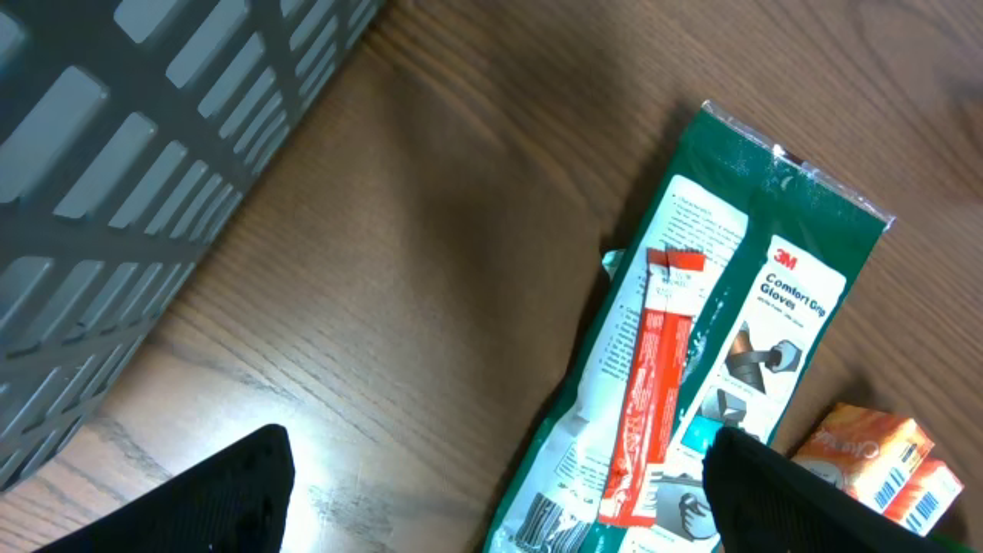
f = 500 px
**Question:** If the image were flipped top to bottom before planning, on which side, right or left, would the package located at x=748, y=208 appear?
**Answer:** right

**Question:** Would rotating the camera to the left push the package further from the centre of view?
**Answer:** yes

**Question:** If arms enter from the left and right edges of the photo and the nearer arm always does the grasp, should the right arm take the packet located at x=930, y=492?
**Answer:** yes

